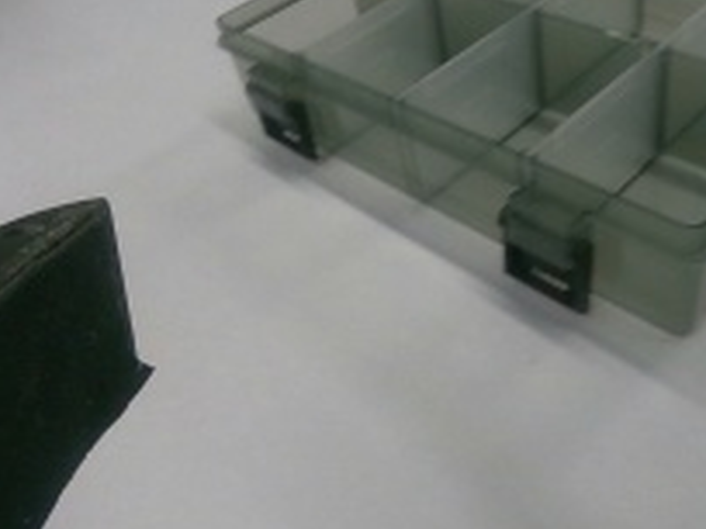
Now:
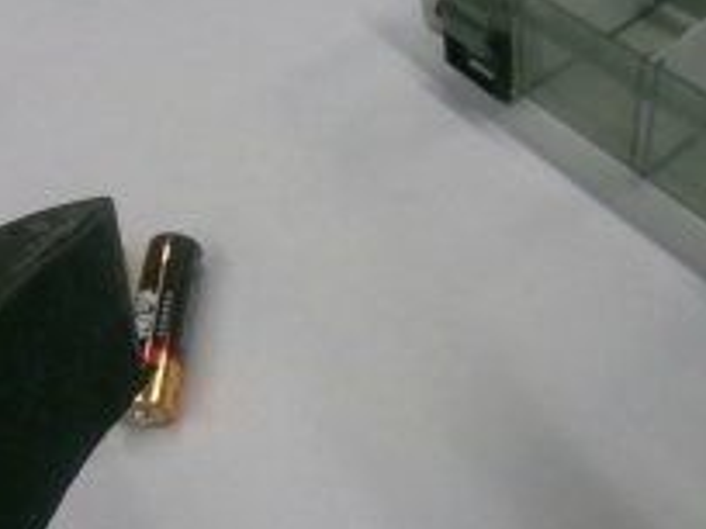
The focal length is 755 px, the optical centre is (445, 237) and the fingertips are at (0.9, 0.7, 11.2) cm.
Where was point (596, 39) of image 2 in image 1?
[358, 92]
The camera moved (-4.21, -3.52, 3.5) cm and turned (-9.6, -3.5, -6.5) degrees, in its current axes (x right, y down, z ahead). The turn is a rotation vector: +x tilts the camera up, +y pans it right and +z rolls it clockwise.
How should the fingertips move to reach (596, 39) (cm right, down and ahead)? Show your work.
Match in image 1: (358, 92)
Lens distortion: small
Corrected for the turn = (358, 92) rotated by (9.6, 3.5, 6.5) degrees = (426, -50)
Shift in x = 426 − 596 = -170 px
Pixels from centre = 426 − 445 = -19 px
Depth = (focal length × move right − pixels from centre × move ahead) / shift = (755 × (-4.21) − (-19) × 3.5) / (-170) = (-3178.55 − (-66.5)) / (-170) = -3112.05 / (-170) = 18.3 cm
Right of the camera = (x − centre x) × depth / focal length = (596 − 445) × 18.3 / 755 = 3.7 cm
Down from the camera = (y − centre y) × depth / focal length = (39 − 237) × 18.3 / 755 = -4.8 cm
Offset = (right, down, depth) − fingertips = (3.7, -4.8, 18.3) − (0.9, 0.7, 11.2) = (2.8, -5.5, 7.1) cm
Is that point where the fingertips would close? no
